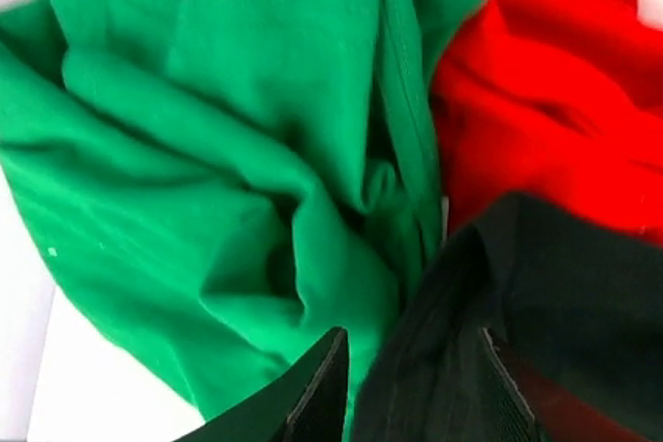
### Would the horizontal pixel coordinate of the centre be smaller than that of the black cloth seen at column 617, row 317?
yes

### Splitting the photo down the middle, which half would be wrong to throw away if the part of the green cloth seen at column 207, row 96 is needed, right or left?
left

